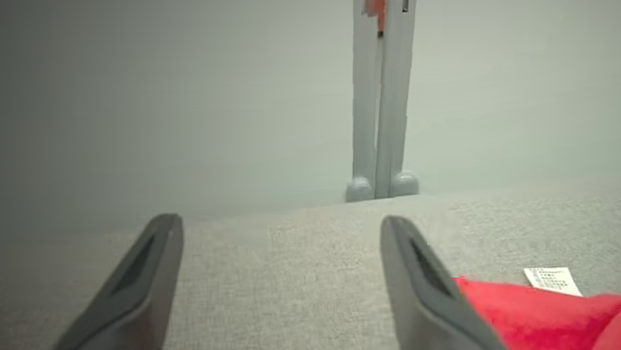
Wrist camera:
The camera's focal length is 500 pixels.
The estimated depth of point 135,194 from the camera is 68 cm.
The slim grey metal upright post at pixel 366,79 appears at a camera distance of 67 cm.
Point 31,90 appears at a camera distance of 59 cm.
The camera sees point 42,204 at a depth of 66 cm.
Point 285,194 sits 72 cm from the camera.
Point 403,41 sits 66 cm from the camera.
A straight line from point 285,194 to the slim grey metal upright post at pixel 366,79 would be 20 cm long.
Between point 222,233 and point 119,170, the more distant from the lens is point 119,170.
